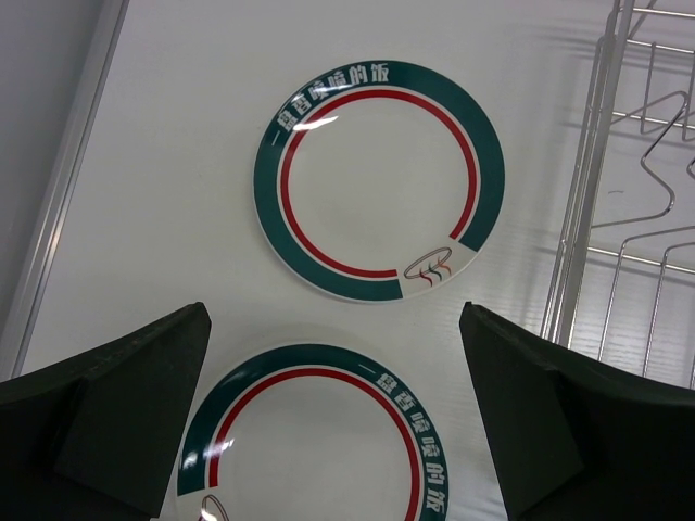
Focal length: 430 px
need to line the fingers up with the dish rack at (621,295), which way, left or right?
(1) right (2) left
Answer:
(1)
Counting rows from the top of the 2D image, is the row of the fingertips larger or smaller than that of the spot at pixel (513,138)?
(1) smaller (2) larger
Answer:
(2)
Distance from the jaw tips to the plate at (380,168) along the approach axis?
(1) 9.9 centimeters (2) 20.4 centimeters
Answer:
(2)
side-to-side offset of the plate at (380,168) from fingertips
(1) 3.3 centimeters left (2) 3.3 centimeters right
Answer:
(2)
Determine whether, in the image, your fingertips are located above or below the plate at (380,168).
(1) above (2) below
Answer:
(2)
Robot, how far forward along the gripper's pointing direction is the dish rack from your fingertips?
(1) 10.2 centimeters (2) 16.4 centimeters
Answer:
(1)
